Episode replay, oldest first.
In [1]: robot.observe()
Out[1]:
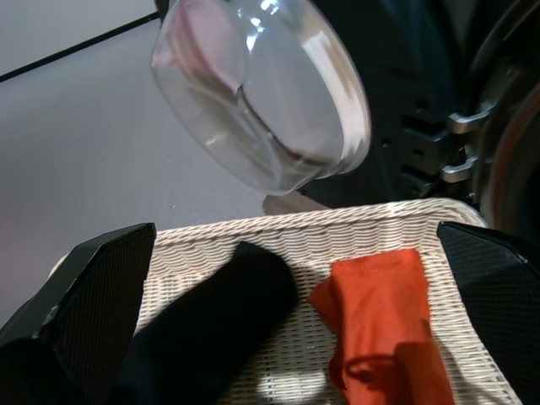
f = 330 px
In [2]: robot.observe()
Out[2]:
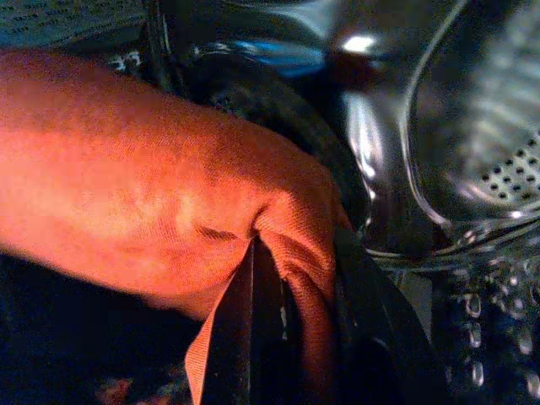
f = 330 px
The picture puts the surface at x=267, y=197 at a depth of 3.5 inches.
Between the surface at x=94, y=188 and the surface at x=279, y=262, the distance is 2.9 inches.
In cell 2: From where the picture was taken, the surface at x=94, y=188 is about 4.4 inches away.
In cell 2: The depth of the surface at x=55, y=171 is 4.5 inches.
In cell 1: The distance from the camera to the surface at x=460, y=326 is 12.5 inches.
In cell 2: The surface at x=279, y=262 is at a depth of 3.2 inches.
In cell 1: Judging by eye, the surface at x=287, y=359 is 12.8 inches from the camera.
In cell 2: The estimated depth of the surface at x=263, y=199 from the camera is 3.5 inches.
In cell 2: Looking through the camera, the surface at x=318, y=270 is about 3.1 inches away.
